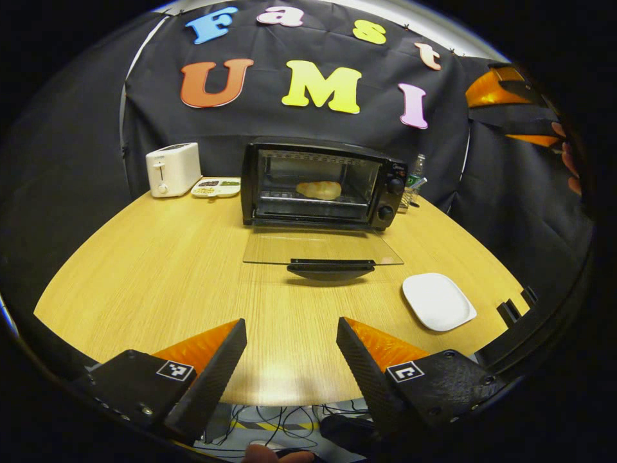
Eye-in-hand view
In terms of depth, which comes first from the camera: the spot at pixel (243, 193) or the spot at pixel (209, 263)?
the spot at pixel (209, 263)
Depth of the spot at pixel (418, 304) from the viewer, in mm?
260 mm
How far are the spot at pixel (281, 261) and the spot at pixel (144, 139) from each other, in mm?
840 mm
